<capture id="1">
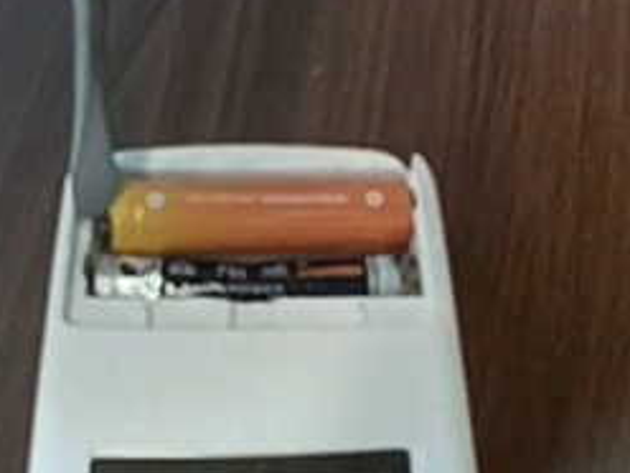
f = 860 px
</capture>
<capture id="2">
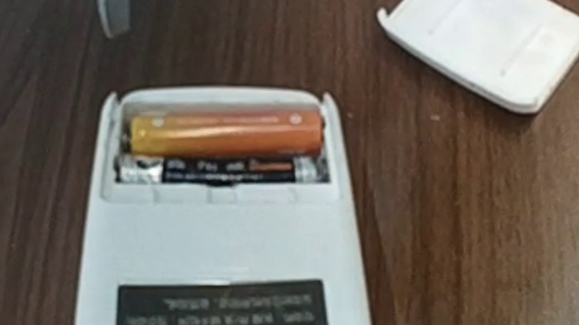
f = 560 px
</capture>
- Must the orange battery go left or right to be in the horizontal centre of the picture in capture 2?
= right
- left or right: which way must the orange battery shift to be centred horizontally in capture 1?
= right
